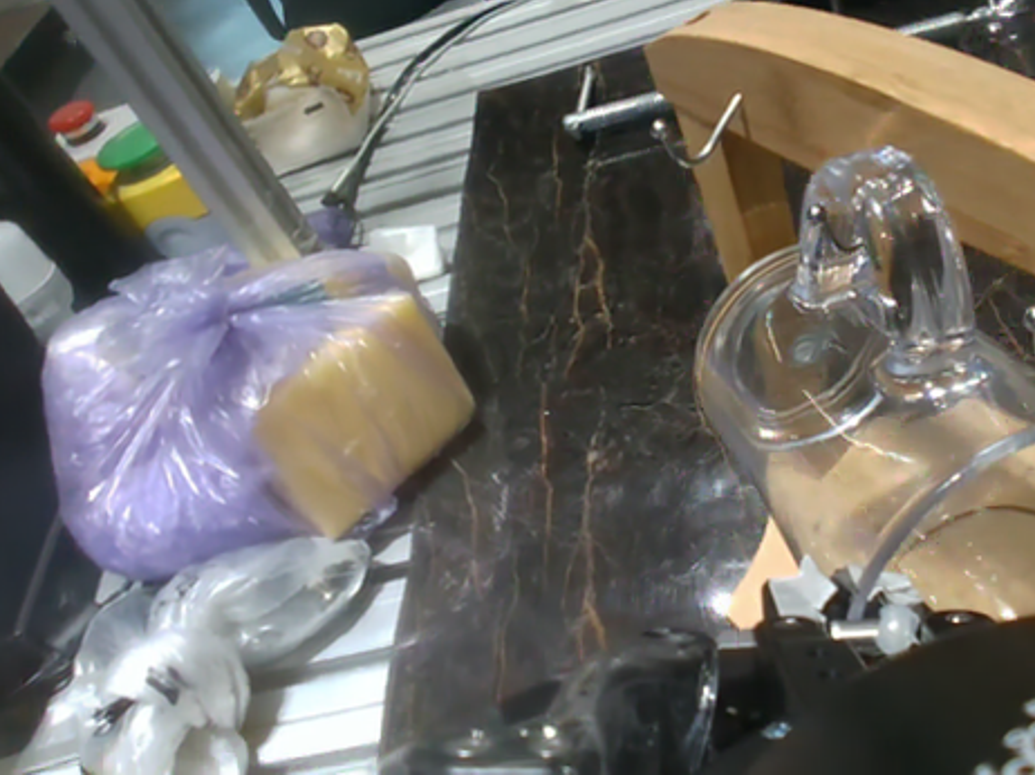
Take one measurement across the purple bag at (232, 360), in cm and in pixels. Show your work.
Physical size ≈ 13.4 cm
Edges: (215, 249), (261, 543)
Size in the image = √((261 - 215)² + (543 - 249)²) = 298 px
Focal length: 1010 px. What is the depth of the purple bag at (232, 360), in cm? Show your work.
Depth = focal length · physical size / size in the image = 1010 · 13.4 / 298 = 45.4 cm
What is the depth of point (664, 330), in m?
0.509
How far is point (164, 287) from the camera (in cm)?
43.9
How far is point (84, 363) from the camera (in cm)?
44.7
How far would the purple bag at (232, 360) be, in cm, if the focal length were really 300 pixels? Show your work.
Depth = focal length · physical size / size in the image = 300 · 13.4 / 298 = 13.5 cm
